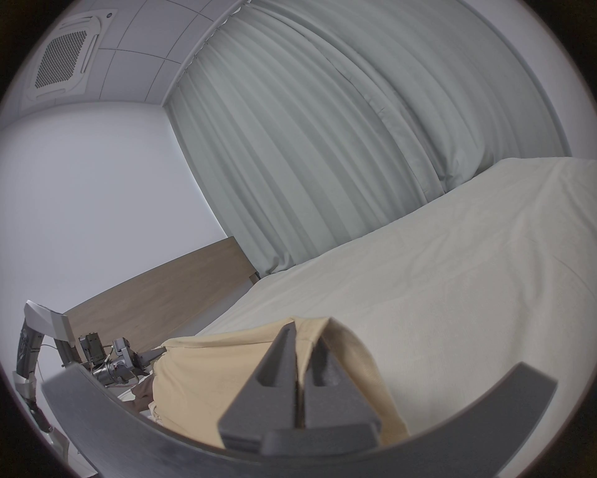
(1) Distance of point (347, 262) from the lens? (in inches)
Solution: 26.8 inches
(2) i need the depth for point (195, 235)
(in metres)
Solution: 1.197 metres
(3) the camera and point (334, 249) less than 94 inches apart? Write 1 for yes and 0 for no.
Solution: 1
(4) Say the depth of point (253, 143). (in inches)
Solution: 40.6 inches
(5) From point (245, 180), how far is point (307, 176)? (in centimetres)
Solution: 51.0 centimetres
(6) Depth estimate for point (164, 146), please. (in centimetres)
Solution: 120.4 centimetres
